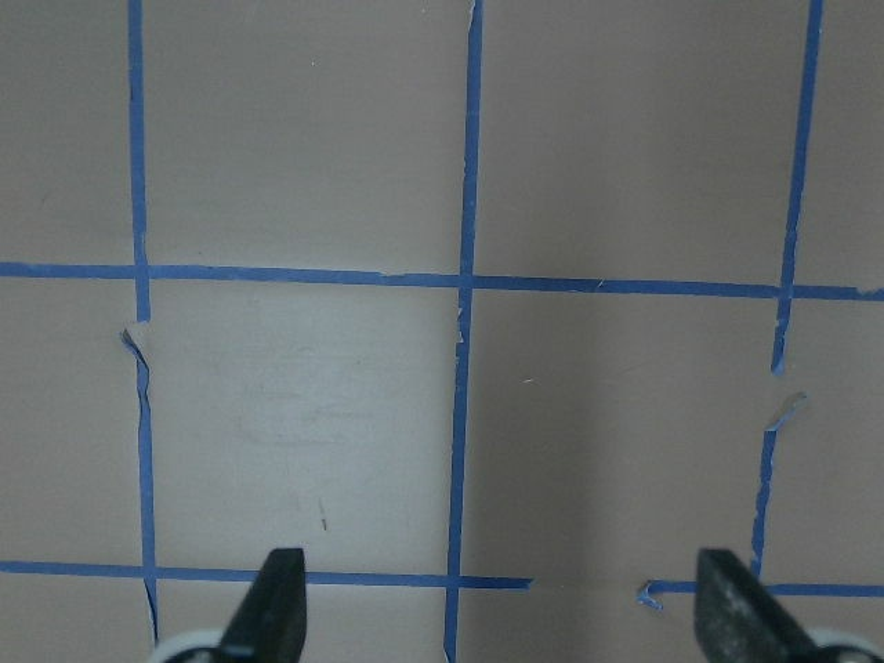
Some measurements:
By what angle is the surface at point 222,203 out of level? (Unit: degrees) 0 deg
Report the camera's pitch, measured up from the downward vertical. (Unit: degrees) 8 deg
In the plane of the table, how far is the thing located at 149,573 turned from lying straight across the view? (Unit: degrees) 88 deg
